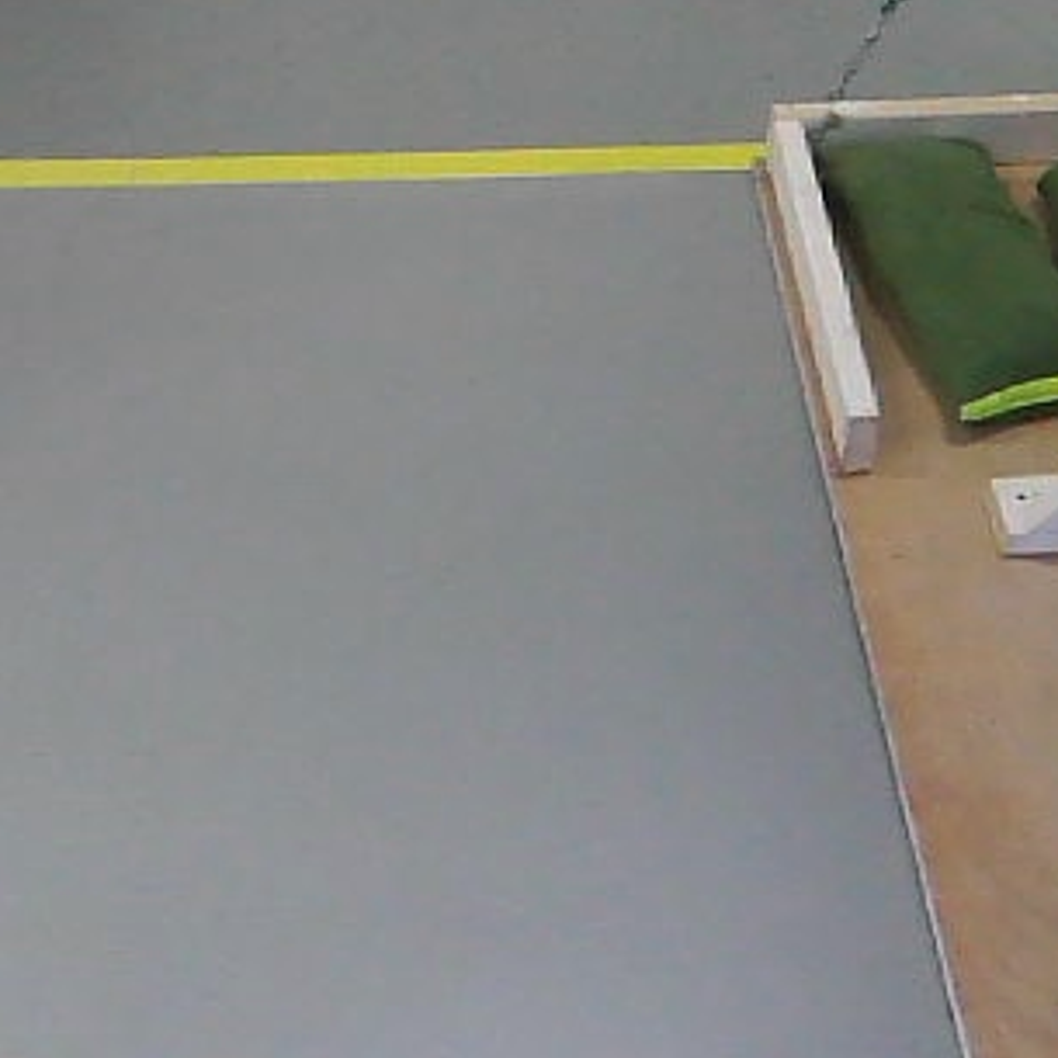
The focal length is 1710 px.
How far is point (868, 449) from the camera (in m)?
1.754
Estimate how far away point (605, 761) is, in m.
1.564
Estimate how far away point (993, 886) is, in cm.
145.3
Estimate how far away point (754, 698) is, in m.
1.604
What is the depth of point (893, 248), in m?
1.895
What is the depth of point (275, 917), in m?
1.450
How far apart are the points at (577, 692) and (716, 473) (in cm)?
31.8
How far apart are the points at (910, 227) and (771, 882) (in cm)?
80.7
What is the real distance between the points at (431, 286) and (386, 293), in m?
0.053
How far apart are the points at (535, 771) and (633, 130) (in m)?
1.001
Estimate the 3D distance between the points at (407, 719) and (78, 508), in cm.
44.4
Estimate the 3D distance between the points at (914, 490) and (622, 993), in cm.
63.3
